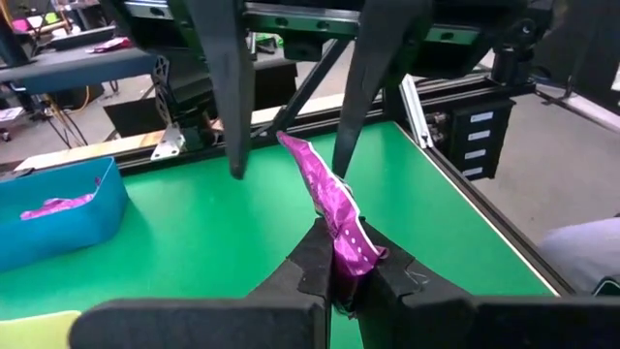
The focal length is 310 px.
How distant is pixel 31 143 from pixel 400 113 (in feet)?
12.304

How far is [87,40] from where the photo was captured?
2.971 ft

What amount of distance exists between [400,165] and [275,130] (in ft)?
0.755

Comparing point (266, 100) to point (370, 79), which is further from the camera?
point (266, 100)

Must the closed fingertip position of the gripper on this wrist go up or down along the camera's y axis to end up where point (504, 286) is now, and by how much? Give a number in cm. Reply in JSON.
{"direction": "down", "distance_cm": 8.0}

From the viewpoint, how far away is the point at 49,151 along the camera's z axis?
278.7 centimetres

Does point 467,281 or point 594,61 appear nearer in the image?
point 467,281

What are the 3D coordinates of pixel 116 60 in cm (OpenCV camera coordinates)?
(-47.2, -28.2, 74.9)

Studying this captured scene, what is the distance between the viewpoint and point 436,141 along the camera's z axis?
62.7 cm

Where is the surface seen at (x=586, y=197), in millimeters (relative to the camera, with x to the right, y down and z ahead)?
(1295, 93, 1467)

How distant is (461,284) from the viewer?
0.289 metres

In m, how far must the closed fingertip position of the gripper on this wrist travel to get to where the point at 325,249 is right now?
0.030

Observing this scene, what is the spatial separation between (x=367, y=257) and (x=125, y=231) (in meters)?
0.440

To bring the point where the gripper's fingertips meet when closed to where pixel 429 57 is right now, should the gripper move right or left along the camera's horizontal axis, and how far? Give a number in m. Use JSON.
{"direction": "right", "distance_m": 0.054}

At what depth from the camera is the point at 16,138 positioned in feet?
10.297

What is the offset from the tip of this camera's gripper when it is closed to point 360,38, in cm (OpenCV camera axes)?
(0.9, -7.5, 1.5)

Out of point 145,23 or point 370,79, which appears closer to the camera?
point 370,79

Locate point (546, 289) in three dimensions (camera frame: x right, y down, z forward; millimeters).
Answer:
(206, 98, 273)

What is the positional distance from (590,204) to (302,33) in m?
1.822

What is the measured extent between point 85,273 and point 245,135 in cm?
36.3

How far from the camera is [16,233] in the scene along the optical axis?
1.199ft

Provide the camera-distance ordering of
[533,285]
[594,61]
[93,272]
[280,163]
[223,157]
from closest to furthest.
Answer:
1. [533,285]
2. [93,272]
3. [280,163]
4. [223,157]
5. [594,61]

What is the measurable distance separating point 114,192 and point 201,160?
0.489 feet

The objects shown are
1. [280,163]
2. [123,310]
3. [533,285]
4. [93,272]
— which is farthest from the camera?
[280,163]

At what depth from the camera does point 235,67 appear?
126 mm

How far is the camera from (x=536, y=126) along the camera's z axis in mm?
2019

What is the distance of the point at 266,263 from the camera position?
34.3 cm
